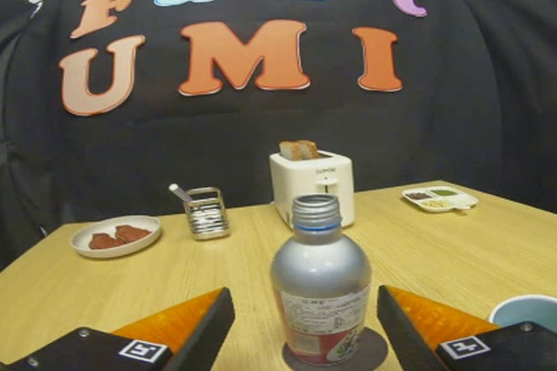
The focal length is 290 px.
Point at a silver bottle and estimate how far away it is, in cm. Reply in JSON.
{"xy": [321, 278], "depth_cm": 15.2}
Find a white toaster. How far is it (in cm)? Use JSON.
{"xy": [313, 186], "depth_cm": 46.5}
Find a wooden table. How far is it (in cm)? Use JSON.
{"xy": [499, 252], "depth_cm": 32.5}
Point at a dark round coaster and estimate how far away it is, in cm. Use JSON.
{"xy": [367, 358], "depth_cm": 18.7}
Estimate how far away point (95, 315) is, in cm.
24.2
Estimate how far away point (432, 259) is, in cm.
33.6
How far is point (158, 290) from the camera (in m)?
0.307
